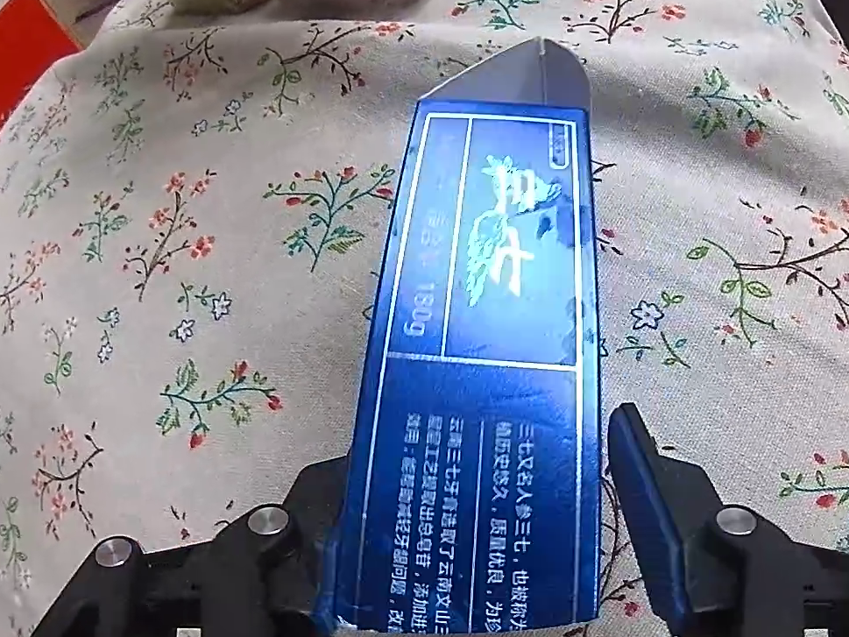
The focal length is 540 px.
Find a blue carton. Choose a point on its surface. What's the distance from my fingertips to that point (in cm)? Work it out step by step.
Where the fingertips would meet: pixel (510, 435), depth: about 12.9 cm
Blue carton: pixel (469, 522), depth: about 8.3 cm
Forward = object depth - fingertip depth = 8.3 - 12.9 = -4.6 cm
Right of the fingertips: about -0.7 cm
Down from the fingertips: about 0.2 cm
Total distance = sqrt(forward^2 + right^2 + down^2) = sqrt((-4.6)^2 + (-0.7)^2 + 0.2^2) = 4.7 cm
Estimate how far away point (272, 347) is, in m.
0.16
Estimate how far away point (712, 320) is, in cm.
14.7
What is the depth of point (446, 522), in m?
0.08
